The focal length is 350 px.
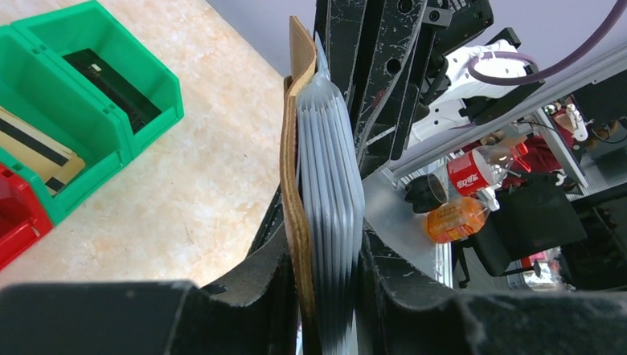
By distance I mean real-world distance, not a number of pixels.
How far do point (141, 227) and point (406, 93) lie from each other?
395mm

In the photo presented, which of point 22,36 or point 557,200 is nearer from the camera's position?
point 22,36

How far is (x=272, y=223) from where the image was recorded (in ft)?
2.03

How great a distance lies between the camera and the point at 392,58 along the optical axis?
18.3cm

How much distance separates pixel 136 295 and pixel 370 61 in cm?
17.7

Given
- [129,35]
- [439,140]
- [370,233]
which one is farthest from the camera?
[439,140]

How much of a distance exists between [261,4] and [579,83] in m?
0.73

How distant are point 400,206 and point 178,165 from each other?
631mm

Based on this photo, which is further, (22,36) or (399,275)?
(22,36)

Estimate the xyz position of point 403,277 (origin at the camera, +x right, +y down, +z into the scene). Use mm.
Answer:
(21, 24, 81)

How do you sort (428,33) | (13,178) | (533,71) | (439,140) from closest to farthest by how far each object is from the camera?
(428,33), (13,178), (533,71), (439,140)

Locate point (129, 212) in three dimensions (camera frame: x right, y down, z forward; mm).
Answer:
(-239, 46, 460)

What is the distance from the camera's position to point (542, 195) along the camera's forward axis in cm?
258.7

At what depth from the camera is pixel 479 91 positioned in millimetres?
438

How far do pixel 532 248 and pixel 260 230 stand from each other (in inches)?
104.61

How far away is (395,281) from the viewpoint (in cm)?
7.8

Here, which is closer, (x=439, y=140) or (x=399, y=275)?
(x=399, y=275)

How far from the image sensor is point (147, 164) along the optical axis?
50.6 centimetres

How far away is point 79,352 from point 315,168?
62 millimetres

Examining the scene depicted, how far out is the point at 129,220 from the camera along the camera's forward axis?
1.495ft

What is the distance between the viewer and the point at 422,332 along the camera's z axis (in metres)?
0.05

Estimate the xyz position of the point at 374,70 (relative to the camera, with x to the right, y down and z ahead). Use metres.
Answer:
(0.032, -0.057, 0.182)

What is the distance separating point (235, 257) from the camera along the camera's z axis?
1.777 ft
